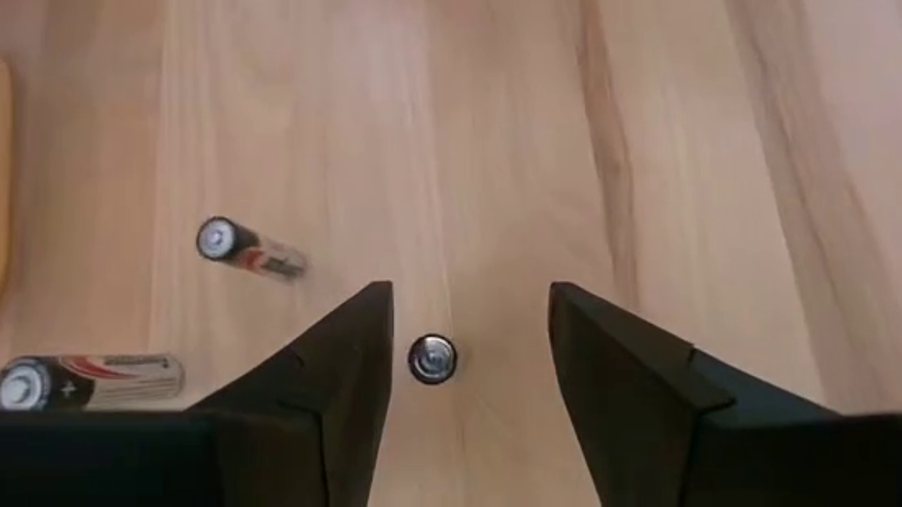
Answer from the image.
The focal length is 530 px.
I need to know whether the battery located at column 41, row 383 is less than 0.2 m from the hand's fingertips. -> yes
